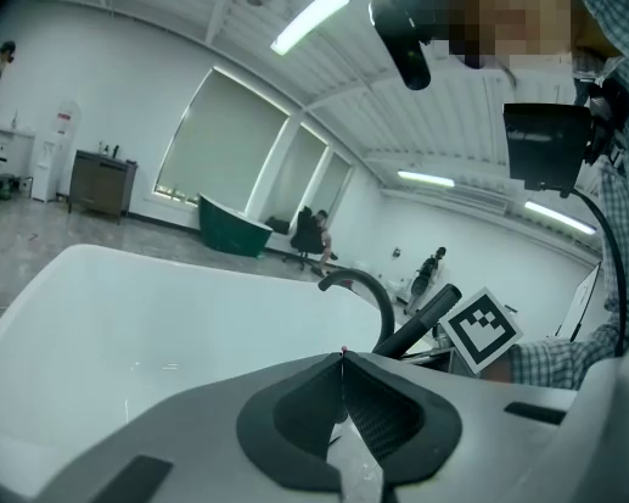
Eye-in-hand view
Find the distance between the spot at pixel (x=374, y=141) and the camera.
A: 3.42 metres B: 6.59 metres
A
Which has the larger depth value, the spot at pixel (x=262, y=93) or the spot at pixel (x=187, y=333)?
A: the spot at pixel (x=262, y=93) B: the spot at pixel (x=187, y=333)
A
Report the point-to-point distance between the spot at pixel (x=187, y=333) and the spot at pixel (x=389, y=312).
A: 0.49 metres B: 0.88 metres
B
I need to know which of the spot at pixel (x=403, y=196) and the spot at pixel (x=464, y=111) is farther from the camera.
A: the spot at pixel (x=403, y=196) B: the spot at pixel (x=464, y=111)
A
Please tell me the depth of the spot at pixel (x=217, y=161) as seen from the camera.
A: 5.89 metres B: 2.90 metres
B
